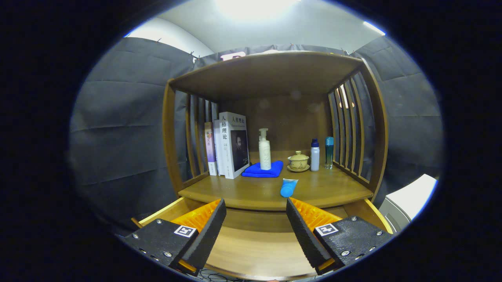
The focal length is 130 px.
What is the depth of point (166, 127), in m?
0.284
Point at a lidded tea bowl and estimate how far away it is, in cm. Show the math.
Pixel: (298, 161)
Edge pixels: (288, 161), (308, 161)
Apparent size = 308 - 288 = 20 px
Real size: about 7.2 cm
Depth = focal length * real size / apparent size = 130 * 7.2 / 20 = 46.8 cm
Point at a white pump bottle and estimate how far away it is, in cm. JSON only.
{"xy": [264, 150], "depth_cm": 48.1}
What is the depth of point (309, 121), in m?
0.529
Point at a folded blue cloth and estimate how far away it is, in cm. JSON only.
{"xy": [261, 173], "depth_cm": 44.0}
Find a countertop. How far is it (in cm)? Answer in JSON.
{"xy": [325, 192], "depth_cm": 27.1}
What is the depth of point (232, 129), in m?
0.448
